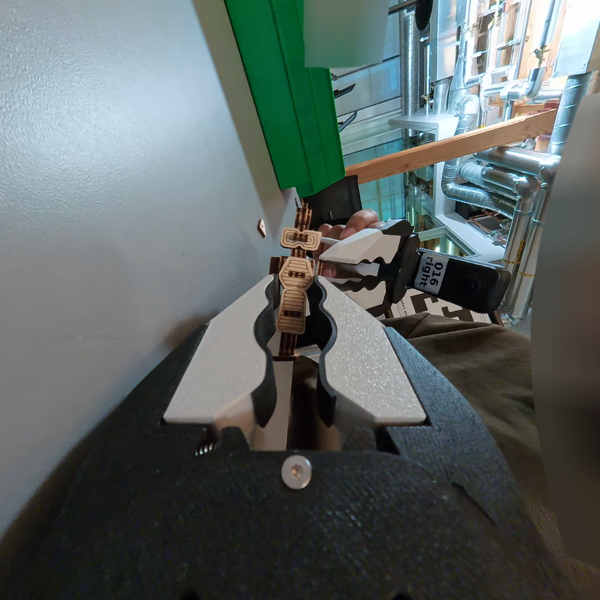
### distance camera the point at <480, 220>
139.1 in

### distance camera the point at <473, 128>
127.0 in

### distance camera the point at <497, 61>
127.1 in

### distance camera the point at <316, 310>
4.9 in

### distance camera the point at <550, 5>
72.7 in

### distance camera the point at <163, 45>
5.6 in

